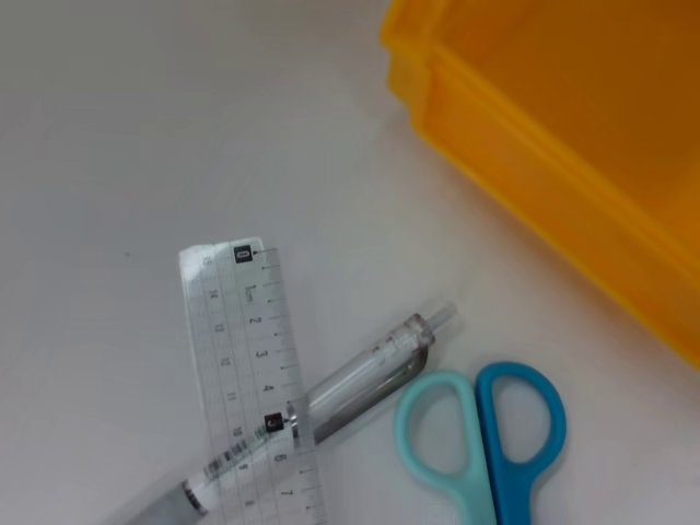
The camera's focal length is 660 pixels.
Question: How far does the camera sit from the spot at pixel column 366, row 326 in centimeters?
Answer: 21.3

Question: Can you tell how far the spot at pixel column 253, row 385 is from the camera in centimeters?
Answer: 20.5

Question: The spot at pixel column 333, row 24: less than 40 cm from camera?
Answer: yep

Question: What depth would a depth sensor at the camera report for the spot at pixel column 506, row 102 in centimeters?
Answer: 16.8

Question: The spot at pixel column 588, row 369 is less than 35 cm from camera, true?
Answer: yep

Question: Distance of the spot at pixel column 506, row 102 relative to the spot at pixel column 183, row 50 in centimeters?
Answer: 12.2

